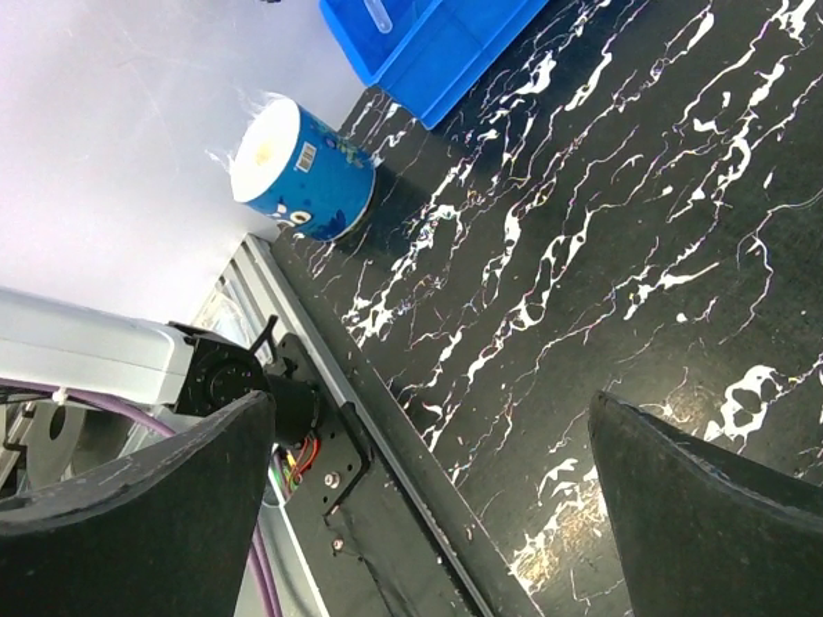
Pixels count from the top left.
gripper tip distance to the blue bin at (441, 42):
416 mm.
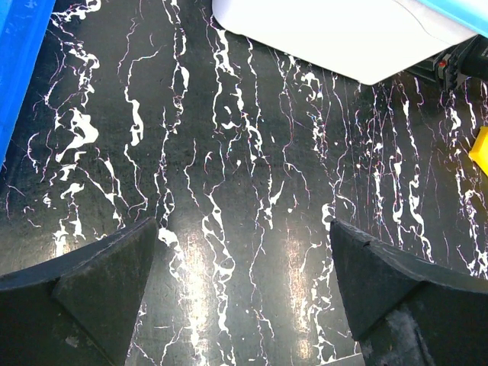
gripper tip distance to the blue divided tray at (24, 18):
266 mm.
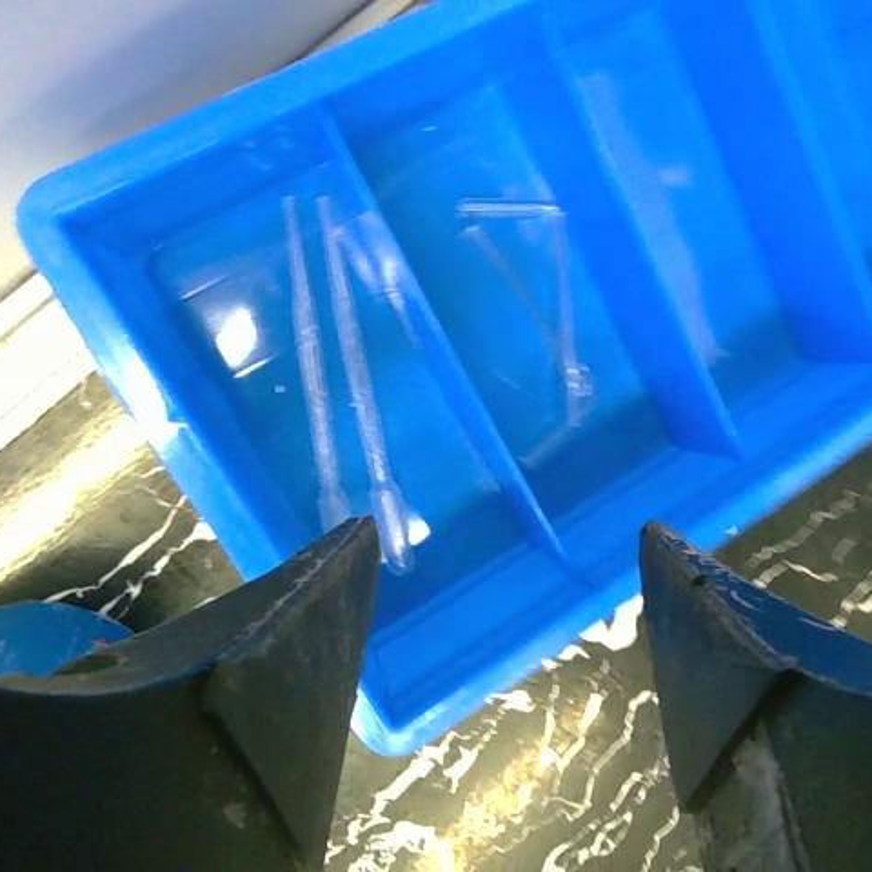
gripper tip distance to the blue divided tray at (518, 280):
180 mm.
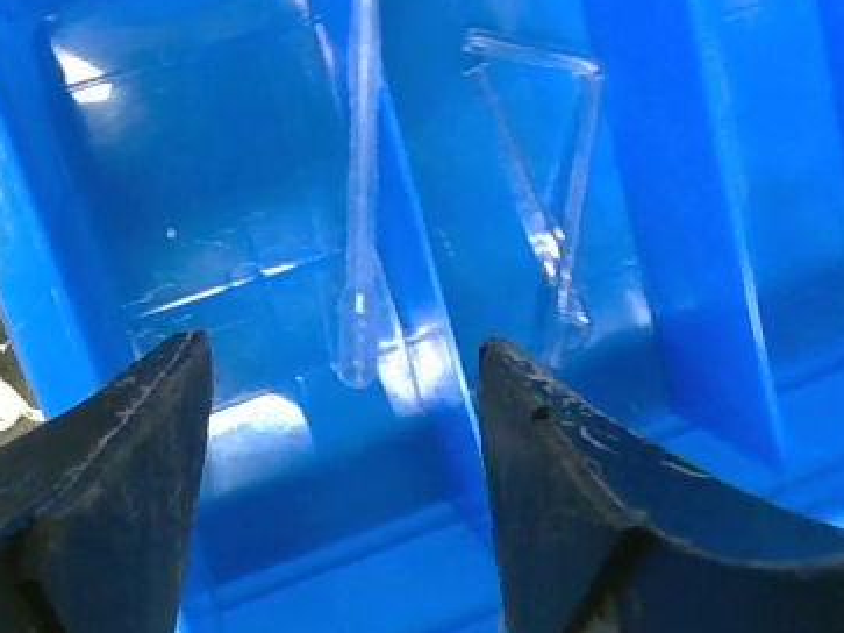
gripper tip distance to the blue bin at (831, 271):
235 mm.
